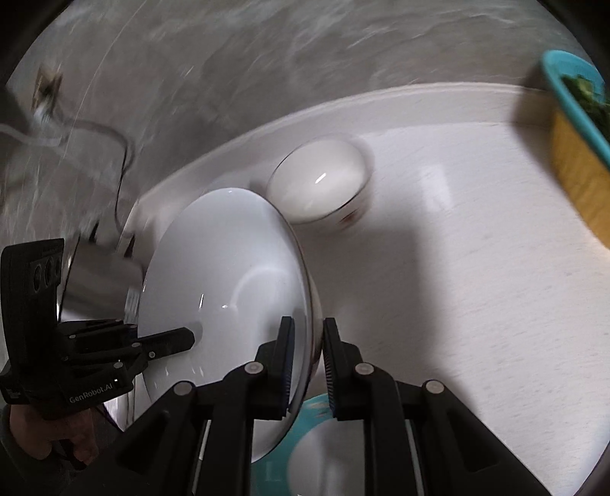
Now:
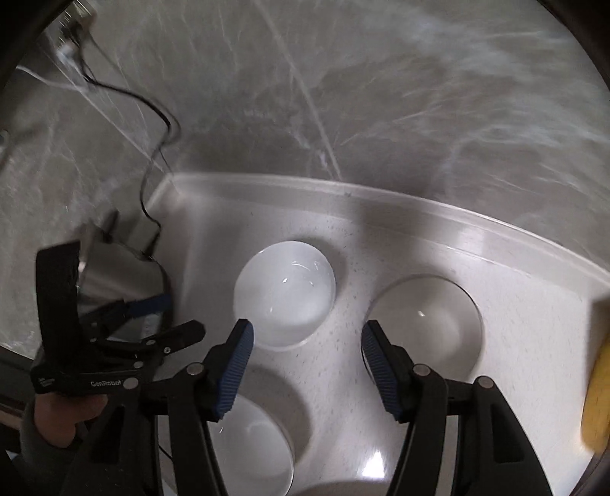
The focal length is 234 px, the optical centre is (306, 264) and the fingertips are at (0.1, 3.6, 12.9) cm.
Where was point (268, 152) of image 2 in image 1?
[194, 136]
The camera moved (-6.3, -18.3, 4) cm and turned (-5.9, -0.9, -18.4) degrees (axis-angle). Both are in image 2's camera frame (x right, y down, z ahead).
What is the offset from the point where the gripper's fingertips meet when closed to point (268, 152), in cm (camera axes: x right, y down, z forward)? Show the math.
In image 1: (194, 136)
Lens distortion: too large to triangulate
Depth ≈ 30.2 cm
Right of the camera ≈ -5.3 cm
Down from the camera ≈ -15.9 cm
From the fingertips = (right, down, depth) - fingertips = (-5.3, -15.9, 30.2) - (0.1, 3.6, 12.9) = (-5.4, -19.5, 17.3) cm
Between the fingers? no
